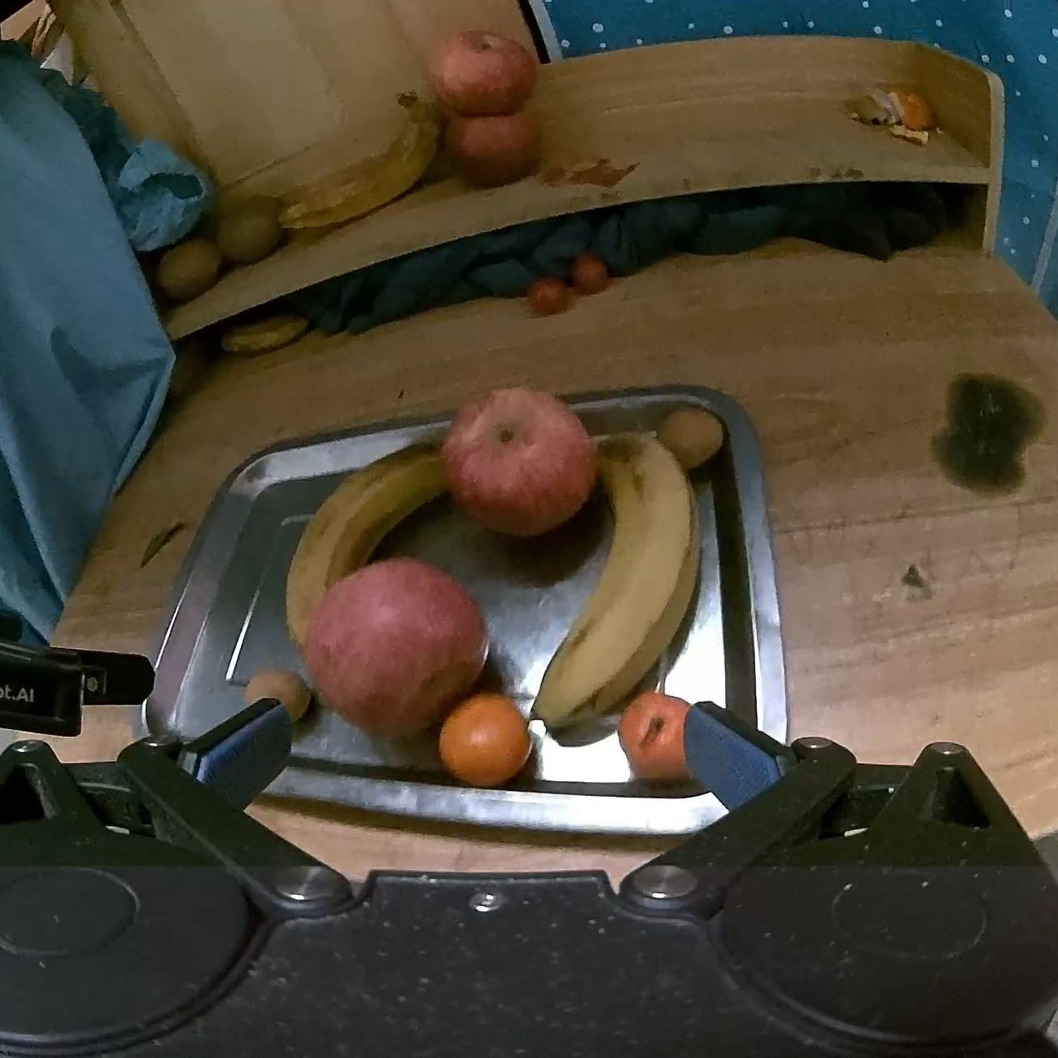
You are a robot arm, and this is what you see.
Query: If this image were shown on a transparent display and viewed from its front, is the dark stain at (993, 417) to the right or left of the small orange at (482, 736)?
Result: right
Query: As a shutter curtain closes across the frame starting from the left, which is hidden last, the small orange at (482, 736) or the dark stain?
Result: the dark stain
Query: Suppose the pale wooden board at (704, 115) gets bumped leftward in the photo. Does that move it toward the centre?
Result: yes
